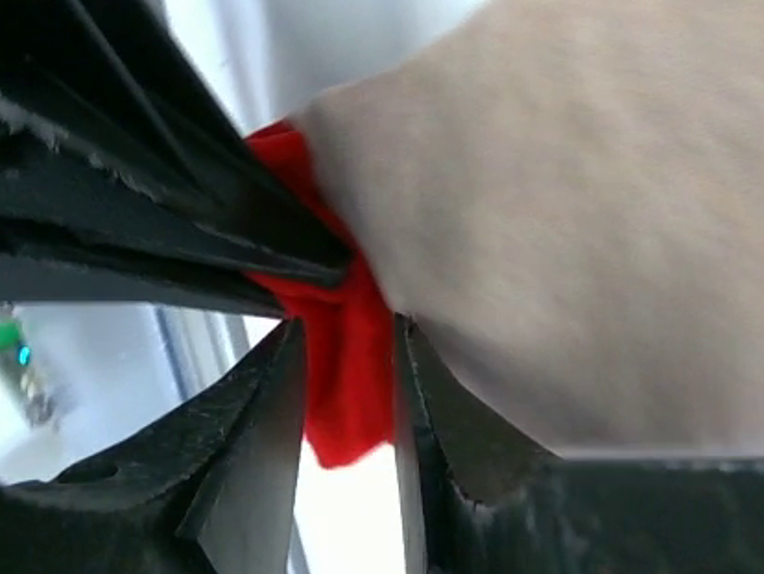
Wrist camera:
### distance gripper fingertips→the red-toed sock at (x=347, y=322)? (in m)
0.016 meters

